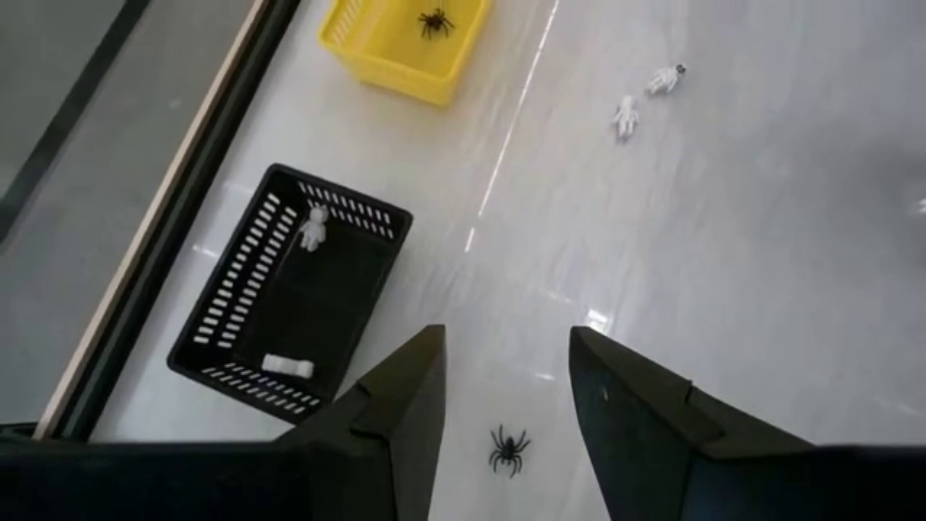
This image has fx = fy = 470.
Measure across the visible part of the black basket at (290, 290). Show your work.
Actual size ≈ 15.6 cm
Edges: (240, 400), (338, 184)
Apparent size = √((338 - 240)² + (400 - 184)²) = 237 px
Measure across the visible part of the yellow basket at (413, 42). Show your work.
Actual size ≈ 10.8 cm
Edges: (332, 53), (470, 53)
Apparent size = 470 - 332 = 138 px
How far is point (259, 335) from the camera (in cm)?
35.6
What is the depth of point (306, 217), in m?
0.372
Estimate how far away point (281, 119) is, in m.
0.406
